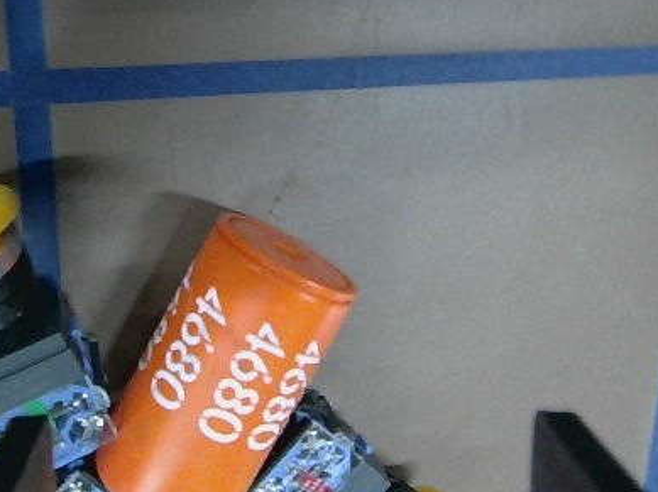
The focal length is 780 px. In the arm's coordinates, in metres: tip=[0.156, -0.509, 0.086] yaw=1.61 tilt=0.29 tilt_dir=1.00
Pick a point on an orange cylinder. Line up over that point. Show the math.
Orange cylinder: pixel (232, 403)
Going straight down, the gripper lands at: (243, 323)
Gap right in the image ≈ -0.004 m
Gap up in the image ≈ -0.022 m
Image right, in the arm's axes = (cos(yaw), sin(yaw)) = (cos(1.61), sin(1.61)) = (-0.039, 0.999)
Image up, in the arm's axes = (-sin(yaw), cos(yaw)) = (-0.999, -0.039)
Move = gap right × image right + gap up × image up = -0.004 × (-0.039, 0.999) + (-0.022) × (-0.999, -0.039) = (0.022, -0.003) m
New position = tip + move = (0.156, -0.509) + (0.022, -0.003) = (0.178, -0.512) m
Length of the move = √(0.022² + (-0.003)²) = 0.022 m
Lined up before moving (within 0.02 m)? 0.022 ≥ 0.02, so no
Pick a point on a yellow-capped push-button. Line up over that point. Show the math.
Yellow-capped push-button: pixel (337, 487)
Going straight down, the gripper lands at: (243, 323)
Gap right in the image ≈ 0.032 m
Gap up in the image ≈ -0.067 m
Image right, in the arm's axes = (cos(yaw), sin(yaw)) = (cos(1.61), sin(1.61)) = (-0.039, 0.999)
Image up, in the arm's axes = (-sin(yaw), cos(yaw)) = (-0.999, -0.039)
Move = gap right × image right + gap up × image up = 0.032 × (-0.039, 0.999) + (-0.067) × (-0.999, -0.039) = (0.066, 0.035) m
New position = tip + move = (0.156, -0.509) + (0.066, 0.035) = (0.222, -0.474) m
Length of the move = √(0.066² + 0.035²) = 0.075 m
Lined up before moving (within 0.02 m)? 0.075 ≥ 0.02, so no
